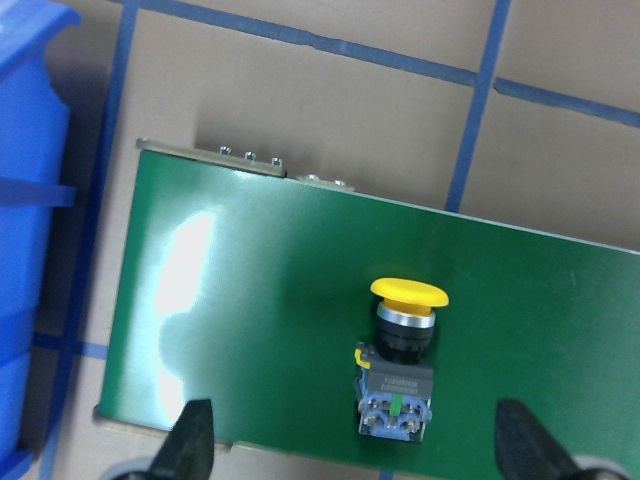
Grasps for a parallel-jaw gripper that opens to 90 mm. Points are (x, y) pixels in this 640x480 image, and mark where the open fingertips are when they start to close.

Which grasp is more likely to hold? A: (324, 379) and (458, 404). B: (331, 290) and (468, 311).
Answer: A

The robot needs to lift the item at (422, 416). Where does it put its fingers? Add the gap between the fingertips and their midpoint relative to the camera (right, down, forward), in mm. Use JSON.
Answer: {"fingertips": [[339, 350], [448, 369]], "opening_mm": 60, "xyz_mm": [39, 64, 252]}

